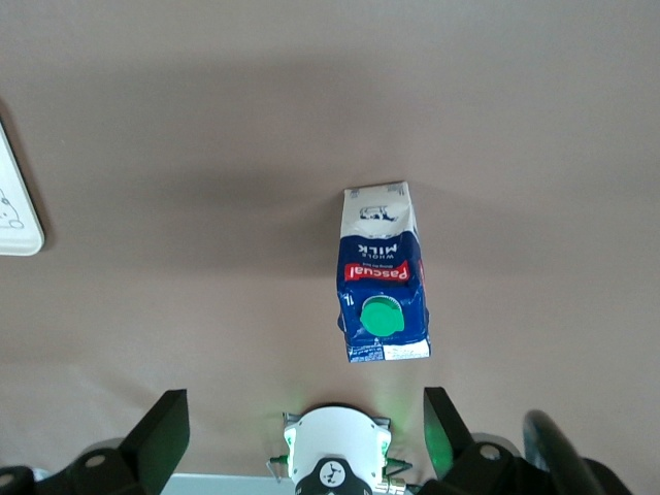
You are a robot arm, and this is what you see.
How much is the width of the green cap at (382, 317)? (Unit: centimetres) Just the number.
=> 3
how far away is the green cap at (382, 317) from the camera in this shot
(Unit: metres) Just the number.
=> 0.31
